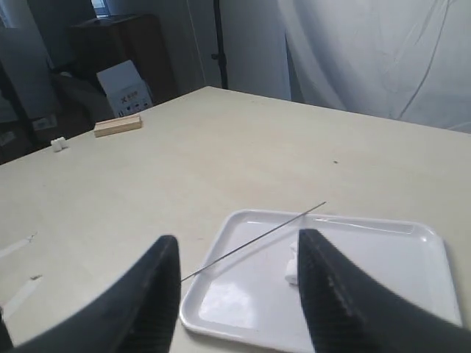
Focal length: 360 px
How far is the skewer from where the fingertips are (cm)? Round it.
36cm
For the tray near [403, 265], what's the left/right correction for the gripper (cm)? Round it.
Right: 18cm
